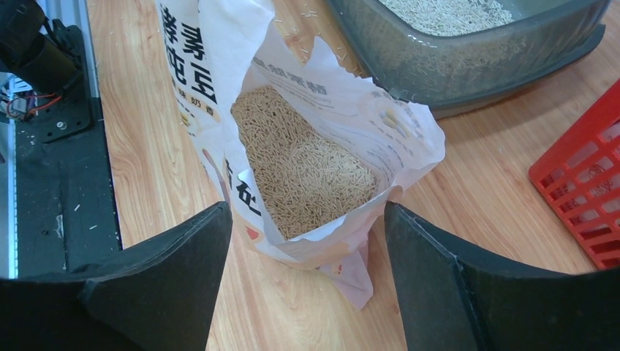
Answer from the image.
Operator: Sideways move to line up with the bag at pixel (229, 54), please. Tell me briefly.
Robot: 25 mm to the left.
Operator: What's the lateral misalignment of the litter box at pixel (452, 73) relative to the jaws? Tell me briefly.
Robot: Roughly 141 mm to the right.
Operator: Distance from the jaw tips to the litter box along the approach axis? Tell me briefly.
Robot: 175 mm more.
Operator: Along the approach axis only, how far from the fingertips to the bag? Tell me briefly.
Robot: 34 mm in the pointing direction.
